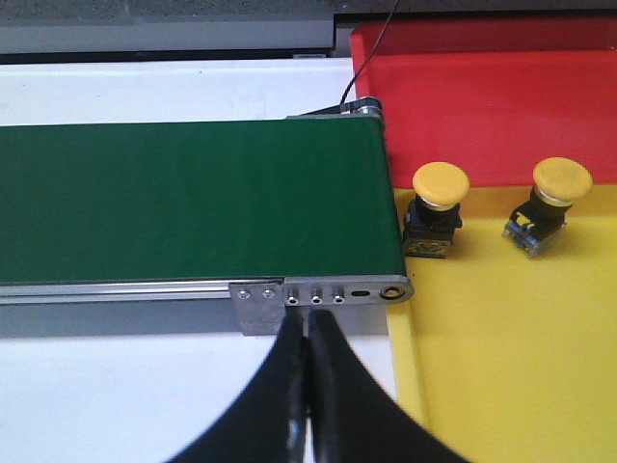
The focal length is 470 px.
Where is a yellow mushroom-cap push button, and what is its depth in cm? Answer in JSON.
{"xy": [440, 182], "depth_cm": 32.6}
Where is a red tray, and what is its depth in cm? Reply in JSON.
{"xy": [489, 95], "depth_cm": 50.6}
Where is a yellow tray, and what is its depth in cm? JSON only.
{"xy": [504, 335], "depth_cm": 33.6}
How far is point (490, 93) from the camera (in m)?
0.508
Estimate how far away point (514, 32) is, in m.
0.534
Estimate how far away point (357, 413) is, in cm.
7.2
